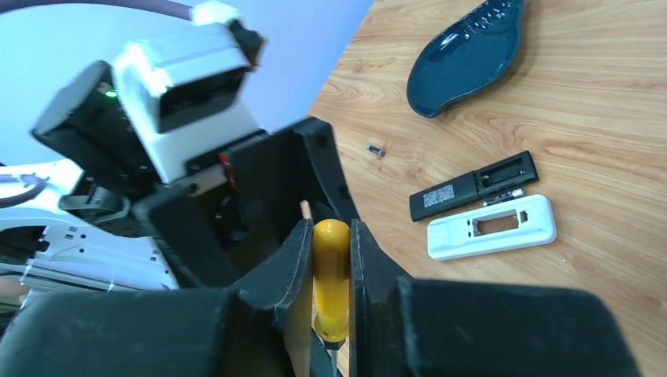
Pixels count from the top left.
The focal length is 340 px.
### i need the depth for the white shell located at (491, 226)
35.8 centimeters

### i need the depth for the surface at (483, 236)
34.8 centimeters

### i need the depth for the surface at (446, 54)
50.5 centimeters

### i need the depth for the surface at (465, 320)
3.2 centimeters

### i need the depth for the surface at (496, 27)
45.1 centimeters

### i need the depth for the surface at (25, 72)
59.7 centimeters

